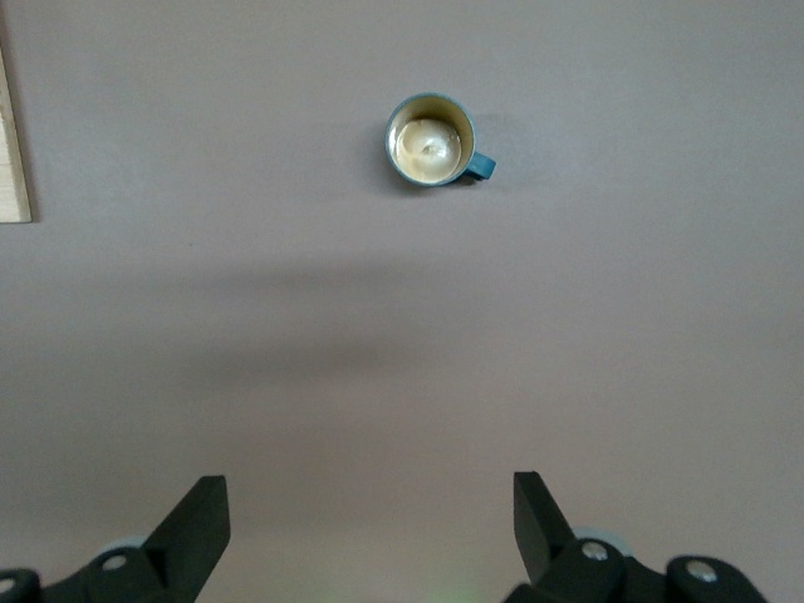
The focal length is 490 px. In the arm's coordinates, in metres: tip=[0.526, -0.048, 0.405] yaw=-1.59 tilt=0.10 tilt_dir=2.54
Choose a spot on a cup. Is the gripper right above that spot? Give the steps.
Cup: pixel (431, 137)
Spot straight below the gripper: (411, 285)
Error right in the image ≈ 0.025 m
Error up in the image ≈ 0.163 m
Image right, in the arm's axes = (cos(yaw), sin(yaw)) = (cos(-1.59), sin(-1.59)) = (-0.019, -1.000)
Image up, in the arm's axes = (-sin(yaw), cos(yaw)) = (1.000, -0.019)
Move = error right * image right + error up * image up = 0.025 * (-0.019, -1.000) + 0.163 * (1.000, -0.019) = (0.163, -0.028) m
Goal = tip + move = (0.526, -0.048) + (0.163, -0.028) = (0.689, -0.076) m
Length of the move = sqrt(0.163^2 + (-0.028)^2) = 0.165 m
Lined up (within 0.02 m)? 0.165 >= 0.02, so no
